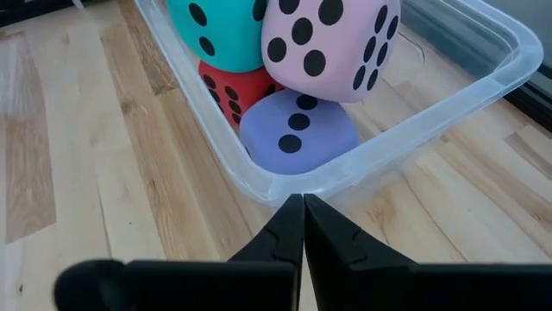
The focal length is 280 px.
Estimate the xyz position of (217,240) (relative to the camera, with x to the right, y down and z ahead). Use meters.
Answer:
(-0.054, 0.077, 0.257)

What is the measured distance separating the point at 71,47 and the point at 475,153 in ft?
1.831

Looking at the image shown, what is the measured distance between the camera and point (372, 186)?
27.6 centimetres

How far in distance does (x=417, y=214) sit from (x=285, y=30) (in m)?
0.200

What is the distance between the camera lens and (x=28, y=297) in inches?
9.45

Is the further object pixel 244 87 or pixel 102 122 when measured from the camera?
pixel 102 122

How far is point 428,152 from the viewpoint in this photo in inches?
11.53

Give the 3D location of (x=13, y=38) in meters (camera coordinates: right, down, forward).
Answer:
(-0.415, -0.185, 0.441)

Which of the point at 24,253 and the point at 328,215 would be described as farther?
the point at 24,253

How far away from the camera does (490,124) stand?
0.307 metres

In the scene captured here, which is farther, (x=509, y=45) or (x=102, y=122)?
(x=102, y=122)

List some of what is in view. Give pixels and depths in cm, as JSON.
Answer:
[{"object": "red die", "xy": [235, 93], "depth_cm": 26.0}, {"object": "lavender die", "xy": [297, 130], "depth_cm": 21.4}]

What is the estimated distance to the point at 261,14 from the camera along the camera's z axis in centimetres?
20.5

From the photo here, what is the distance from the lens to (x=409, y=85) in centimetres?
34.4

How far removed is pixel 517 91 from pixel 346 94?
0.820ft

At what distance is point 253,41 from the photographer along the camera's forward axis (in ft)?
0.702

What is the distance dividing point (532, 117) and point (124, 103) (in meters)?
0.479

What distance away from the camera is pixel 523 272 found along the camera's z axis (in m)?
0.035
